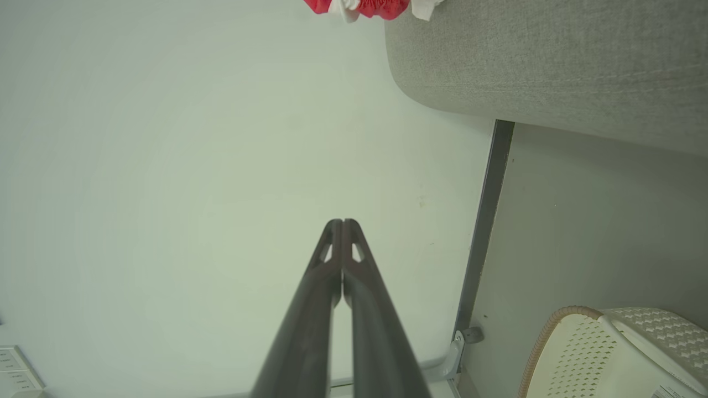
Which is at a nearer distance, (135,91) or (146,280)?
(135,91)

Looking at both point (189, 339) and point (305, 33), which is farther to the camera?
point (189, 339)

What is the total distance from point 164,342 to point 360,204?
26.59 inches

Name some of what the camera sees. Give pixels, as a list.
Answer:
- clothing (359, 7)

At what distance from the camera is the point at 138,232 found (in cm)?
58.3

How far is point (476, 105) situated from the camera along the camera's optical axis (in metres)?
0.278

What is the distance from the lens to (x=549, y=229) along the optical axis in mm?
565

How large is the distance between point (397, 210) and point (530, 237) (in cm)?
31.0

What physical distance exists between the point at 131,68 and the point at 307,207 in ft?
1.336

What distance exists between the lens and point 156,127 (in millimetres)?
502

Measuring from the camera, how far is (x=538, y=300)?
1.994 feet

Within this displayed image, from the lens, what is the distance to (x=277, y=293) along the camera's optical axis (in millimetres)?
730

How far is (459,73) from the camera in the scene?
0.827 ft

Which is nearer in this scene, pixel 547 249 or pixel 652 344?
pixel 652 344

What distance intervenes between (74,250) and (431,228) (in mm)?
844

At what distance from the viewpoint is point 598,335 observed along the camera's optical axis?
0.420 metres

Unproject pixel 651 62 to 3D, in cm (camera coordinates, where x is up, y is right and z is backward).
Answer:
(7.0, 13.3, -11.3)

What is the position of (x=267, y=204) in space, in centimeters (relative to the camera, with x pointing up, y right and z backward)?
(3.2, -20.2, -61.4)
